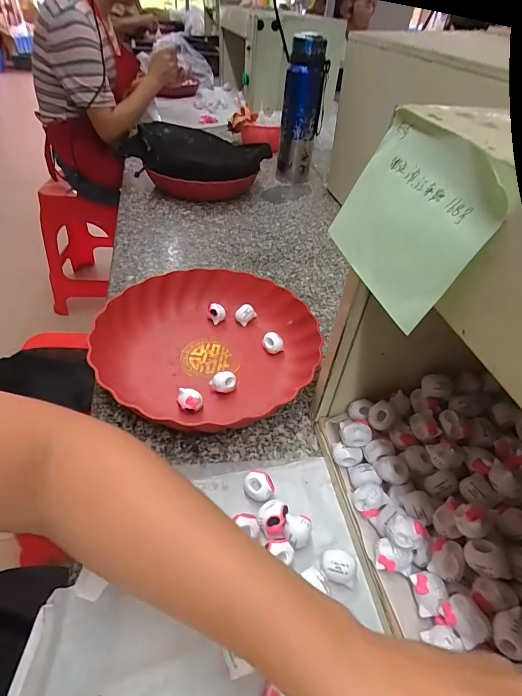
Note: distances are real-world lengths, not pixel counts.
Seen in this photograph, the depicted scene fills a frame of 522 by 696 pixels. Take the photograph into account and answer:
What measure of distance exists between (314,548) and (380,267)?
223 mm

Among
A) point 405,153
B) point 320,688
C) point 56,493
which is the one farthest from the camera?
point 56,493

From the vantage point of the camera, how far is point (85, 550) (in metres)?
0.217

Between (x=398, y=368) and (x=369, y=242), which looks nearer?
(x=369, y=242)

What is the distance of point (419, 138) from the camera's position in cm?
18.0

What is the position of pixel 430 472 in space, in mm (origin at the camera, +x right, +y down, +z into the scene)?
(138, 101, 303)

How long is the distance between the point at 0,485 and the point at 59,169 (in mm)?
1535

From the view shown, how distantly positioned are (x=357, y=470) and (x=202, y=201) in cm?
66.8

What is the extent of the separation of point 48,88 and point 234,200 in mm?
782

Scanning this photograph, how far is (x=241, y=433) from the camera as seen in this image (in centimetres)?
37.0

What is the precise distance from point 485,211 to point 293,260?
50.0cm

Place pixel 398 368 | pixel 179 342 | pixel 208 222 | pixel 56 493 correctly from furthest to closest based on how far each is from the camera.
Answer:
1. pixel 208 222
2. pixel 179 342
3. pixel 398 368
4. pixel 56 493

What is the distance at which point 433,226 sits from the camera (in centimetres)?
16.8

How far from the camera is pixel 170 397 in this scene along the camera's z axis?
0.392 m

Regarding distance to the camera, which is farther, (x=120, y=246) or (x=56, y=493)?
(x=120, y=246)

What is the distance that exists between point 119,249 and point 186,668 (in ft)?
1.824

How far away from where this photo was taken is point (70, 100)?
1.098 m

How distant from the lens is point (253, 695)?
0.226m

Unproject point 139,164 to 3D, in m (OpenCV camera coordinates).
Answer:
(-0.280, -0.423, 0.861)

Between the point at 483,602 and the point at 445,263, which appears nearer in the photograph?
the point at 445,263

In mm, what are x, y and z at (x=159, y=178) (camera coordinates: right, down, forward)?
(-207, -345, 760)

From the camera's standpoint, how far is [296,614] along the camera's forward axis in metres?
0.166

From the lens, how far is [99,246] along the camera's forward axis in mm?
2022
